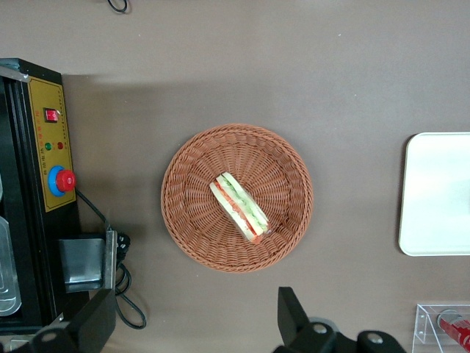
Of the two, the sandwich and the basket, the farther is the basket.
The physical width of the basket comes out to 11.5 inches.
